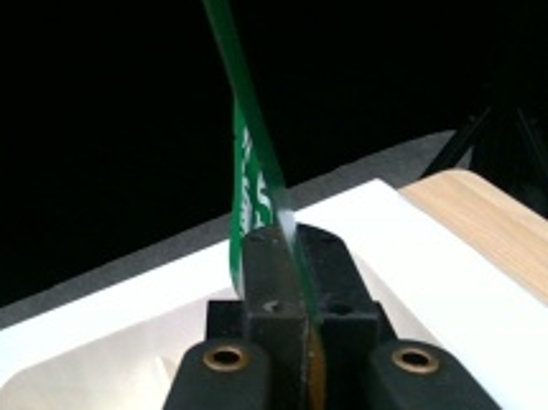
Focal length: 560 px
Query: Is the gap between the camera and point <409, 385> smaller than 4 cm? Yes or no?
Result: No.
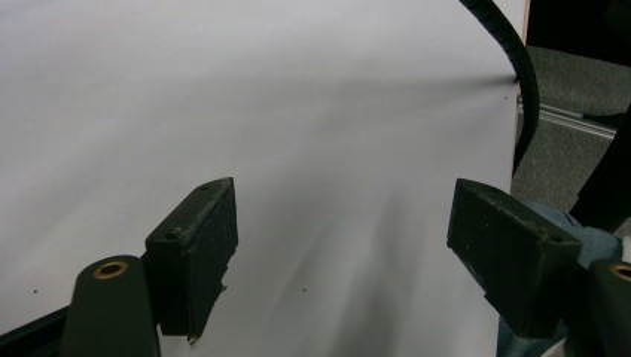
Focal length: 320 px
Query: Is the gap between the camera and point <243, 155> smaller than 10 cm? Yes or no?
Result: No.
